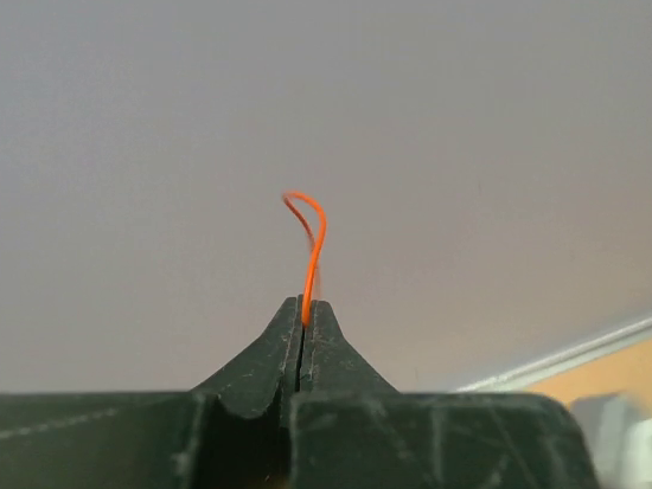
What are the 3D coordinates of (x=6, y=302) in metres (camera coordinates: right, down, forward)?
(-0.334, 0.061, 0.479)

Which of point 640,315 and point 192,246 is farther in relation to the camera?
point 640,315

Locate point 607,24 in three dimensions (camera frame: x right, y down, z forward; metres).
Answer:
(0.268, -0.210, 0.441)

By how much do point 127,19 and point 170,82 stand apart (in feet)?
0.180

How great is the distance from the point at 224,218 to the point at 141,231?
8.3 centimetres

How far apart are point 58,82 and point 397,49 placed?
0.952 ft

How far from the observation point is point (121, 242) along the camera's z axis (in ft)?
1.533

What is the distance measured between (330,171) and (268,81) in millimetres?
106

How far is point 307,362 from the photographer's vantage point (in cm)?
9.1

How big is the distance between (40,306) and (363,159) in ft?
1.226

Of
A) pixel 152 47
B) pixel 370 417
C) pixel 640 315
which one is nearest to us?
pixel 370 417

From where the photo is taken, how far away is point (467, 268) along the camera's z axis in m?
0.571

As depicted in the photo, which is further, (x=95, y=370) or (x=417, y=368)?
(x=417, y=368)

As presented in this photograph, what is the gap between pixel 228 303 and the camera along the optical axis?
0.533 metres

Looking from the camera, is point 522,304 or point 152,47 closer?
point 152,47

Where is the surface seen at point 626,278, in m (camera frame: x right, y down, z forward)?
(0.417, 0.048, 0.635)

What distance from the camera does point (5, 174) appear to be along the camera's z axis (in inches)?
16.22

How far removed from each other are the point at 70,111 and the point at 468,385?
620mm

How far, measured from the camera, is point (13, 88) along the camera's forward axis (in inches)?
14.91

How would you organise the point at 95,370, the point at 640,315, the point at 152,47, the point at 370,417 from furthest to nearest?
the point at 640,315 → the point at 95,370 → the point at 152,47 → the point at 370,417

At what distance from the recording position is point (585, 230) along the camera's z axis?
0.573m

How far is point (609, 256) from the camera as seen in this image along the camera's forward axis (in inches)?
23.82

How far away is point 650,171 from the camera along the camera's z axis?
0.543 m
